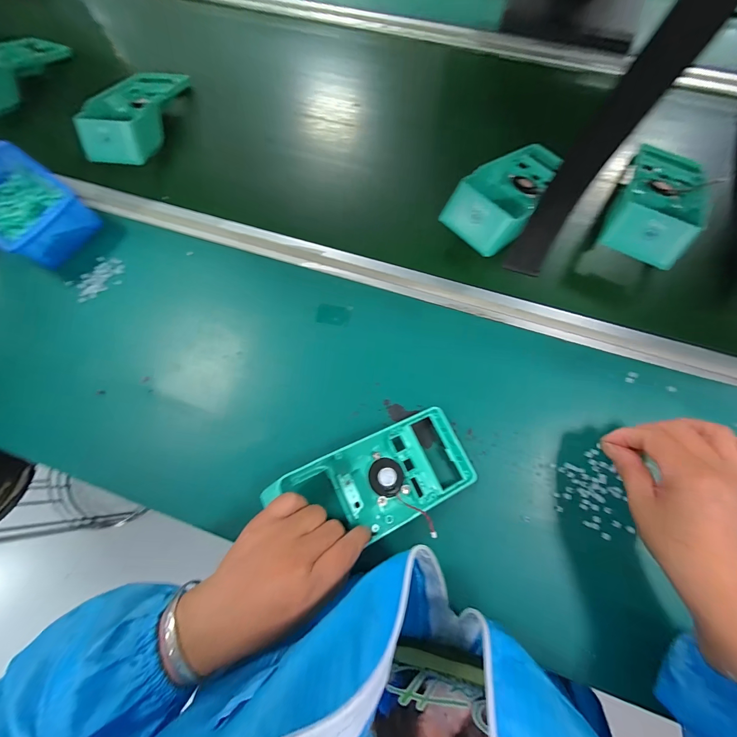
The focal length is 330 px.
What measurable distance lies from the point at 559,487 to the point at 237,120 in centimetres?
111.7

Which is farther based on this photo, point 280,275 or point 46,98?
point 46,98

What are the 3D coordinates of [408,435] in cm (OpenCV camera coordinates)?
(3.8, 6.4, 31.9)

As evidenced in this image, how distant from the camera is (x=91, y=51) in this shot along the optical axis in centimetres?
72.8

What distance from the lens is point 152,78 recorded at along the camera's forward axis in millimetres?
496

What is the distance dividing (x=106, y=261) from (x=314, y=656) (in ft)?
1.524

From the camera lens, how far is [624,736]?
1.019 feet

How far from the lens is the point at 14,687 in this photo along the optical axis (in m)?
0.223

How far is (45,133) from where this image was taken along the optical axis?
59.8 centimetres

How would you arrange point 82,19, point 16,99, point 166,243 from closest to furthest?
point 166,243 < point 16,99 < point 82,19

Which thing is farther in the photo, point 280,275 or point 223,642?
point 280,275

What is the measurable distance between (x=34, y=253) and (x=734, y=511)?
69.0 cm

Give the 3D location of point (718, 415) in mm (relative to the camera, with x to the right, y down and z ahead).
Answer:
(343, 46, 324)

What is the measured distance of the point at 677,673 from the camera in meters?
0.242

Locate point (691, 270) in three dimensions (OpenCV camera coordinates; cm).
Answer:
(37.0, -11.2, 37.9)

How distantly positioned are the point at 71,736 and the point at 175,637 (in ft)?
0.217

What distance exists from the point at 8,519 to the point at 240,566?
3.707 ft

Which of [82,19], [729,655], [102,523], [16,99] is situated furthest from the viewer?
[102,523]

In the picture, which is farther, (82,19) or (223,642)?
(82,19)

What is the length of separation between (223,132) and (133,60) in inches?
8.87

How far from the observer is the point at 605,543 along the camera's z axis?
30.2 centimetres

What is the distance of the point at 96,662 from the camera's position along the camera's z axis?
21.6 cm

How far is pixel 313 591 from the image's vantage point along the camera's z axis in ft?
0.734
